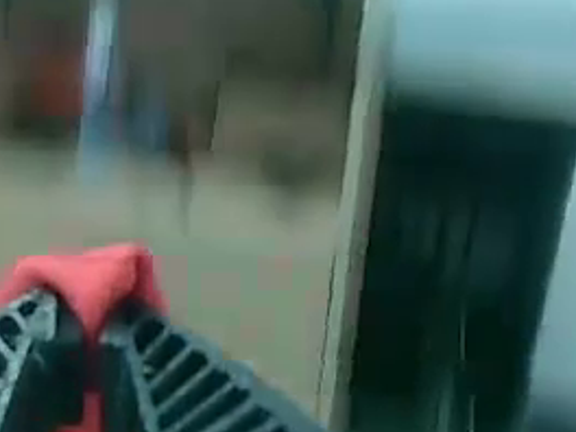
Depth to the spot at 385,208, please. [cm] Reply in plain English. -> The camera sees the spot at 385,208 at a depth of 157.3 centimeters.
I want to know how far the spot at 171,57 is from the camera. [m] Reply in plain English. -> Relative to the camera, the spot at 171,57 sits at a depth of 1.286 meters.
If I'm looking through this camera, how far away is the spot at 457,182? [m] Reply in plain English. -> The depth of the spot at 457,182 is 1.539 meters.
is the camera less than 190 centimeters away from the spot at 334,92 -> Yes.
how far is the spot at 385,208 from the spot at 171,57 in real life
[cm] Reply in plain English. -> Straight-line distance, the spot at 171,57 to the spot at 385,208: 45.8 centimeters.
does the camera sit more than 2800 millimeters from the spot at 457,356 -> No.
